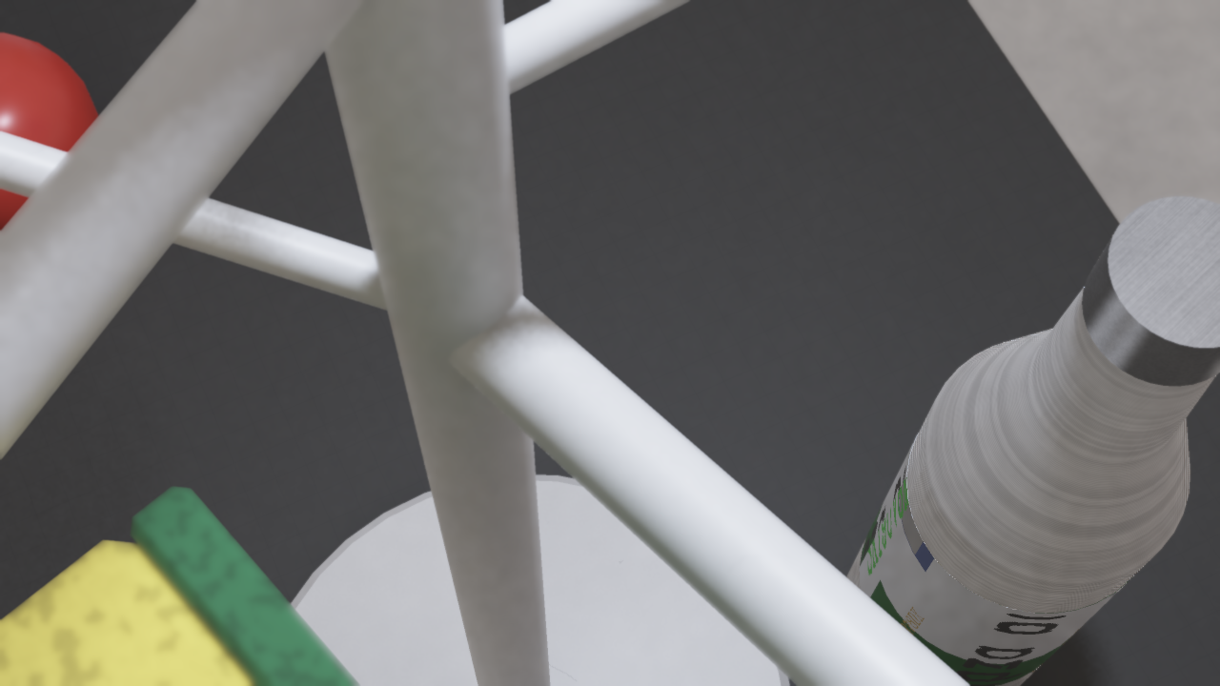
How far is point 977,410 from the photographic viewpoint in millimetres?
363

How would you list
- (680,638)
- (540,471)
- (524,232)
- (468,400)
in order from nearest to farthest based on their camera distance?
(468,400)
(680,638)
(540,471)
(524,232)

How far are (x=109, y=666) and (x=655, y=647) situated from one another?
1.194 ft

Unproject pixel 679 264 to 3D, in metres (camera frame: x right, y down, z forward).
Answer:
(0.023, -0.026, 0.555)

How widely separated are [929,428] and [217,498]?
0.239m

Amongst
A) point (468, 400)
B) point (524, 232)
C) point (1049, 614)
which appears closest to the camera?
point (468, 400)

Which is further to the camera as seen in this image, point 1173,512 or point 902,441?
point 902,441

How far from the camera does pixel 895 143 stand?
57.6cm

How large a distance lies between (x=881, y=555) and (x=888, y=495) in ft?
0.053

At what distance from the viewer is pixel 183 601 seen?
13.7 cm

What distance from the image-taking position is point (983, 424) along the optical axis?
36.0cm

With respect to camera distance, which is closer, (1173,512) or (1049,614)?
(1173,512)

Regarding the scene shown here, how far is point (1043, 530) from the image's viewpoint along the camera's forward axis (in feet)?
1.174

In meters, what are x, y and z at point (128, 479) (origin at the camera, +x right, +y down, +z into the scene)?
(-0.149, 0.042, 0.521)

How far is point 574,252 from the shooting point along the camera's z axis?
556mm

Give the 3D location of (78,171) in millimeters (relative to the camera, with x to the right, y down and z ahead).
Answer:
(-39, -13, 125)

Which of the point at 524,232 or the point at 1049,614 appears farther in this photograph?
the point at 524,232

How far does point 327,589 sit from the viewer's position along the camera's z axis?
0.493 metres

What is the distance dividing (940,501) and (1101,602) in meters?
0.053

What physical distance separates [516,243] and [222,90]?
0.078 m

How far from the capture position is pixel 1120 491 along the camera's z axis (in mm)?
346

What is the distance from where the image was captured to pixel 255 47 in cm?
13.2

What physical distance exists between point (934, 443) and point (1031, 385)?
39 mm
